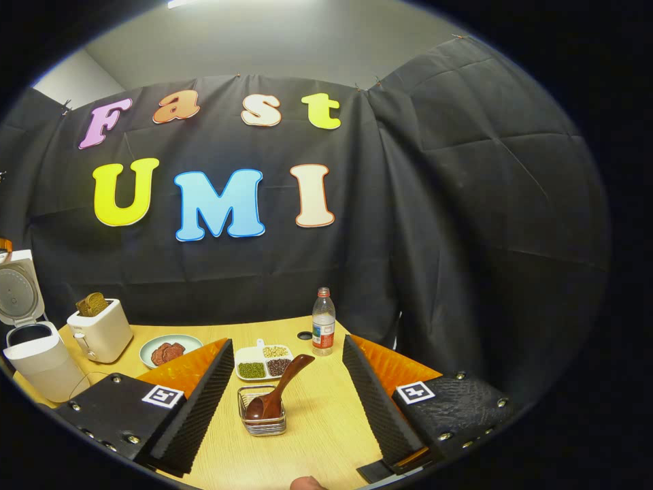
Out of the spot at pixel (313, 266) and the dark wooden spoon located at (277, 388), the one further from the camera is the spot at pixel (313, 266).
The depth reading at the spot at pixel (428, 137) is 72.9 centimetres.
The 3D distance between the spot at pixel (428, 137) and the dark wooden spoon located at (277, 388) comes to 102.3 centimetres.
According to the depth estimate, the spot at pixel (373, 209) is 96.8 centimetres from the camera.
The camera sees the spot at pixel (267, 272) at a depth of 87.7 centimetres.
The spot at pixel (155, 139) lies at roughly 62.8 centimetres from the camera.
